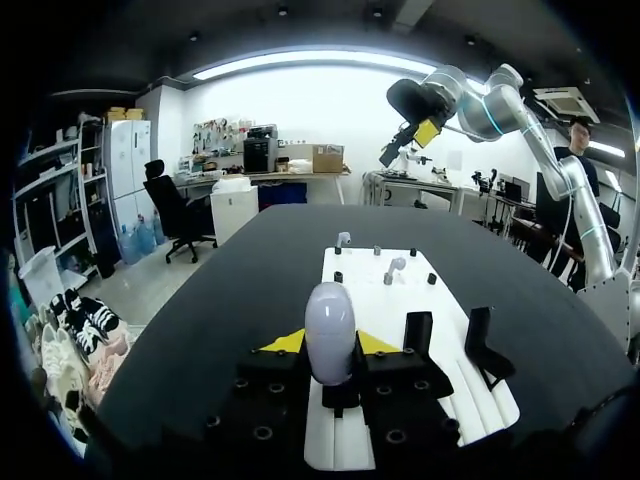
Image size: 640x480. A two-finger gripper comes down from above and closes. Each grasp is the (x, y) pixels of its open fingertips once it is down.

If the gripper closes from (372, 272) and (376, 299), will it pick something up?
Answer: No

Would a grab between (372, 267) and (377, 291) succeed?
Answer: No

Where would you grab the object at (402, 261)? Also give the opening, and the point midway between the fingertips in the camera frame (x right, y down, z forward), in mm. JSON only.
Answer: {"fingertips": [[369, 276], [416, 278]], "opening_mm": 59, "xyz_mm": [71, 31, 247]}

